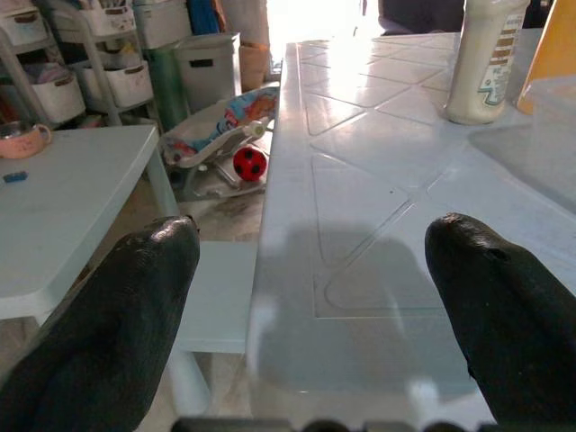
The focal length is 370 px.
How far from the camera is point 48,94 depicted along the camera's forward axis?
1.251m

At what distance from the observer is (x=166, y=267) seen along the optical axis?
8.2 cm

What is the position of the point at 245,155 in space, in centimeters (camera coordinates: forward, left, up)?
(143.8, 17.9, 23.4)

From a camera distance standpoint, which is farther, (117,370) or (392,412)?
(392,412)

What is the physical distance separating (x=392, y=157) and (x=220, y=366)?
0.771m

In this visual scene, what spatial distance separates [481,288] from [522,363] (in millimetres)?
16

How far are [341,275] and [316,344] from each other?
0.127 feet

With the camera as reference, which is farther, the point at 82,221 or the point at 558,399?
the point at 82,221

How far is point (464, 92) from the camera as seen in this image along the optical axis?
0.295m

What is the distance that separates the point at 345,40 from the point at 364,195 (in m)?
0.543

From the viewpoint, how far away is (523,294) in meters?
0.066

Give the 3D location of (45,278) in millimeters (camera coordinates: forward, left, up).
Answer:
(551, 375, -99)

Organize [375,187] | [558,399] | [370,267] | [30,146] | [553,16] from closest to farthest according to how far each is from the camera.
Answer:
[558,399], [370,267], [375,187], [553,16], [30,146]

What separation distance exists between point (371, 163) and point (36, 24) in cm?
145.7

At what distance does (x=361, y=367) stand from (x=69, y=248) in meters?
0.621

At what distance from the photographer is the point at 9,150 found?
2.908 feet

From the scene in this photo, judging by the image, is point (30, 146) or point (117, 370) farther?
point (30, 146)

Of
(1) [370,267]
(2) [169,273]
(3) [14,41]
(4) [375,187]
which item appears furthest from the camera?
(3) [14,41]

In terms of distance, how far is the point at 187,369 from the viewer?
0.750 meters

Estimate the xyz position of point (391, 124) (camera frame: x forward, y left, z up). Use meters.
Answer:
(0.321, -0.089, 0.079)

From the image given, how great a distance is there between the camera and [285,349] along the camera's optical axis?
13.4cm

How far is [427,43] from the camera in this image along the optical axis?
0.607 meters

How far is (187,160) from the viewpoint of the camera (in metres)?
1.266
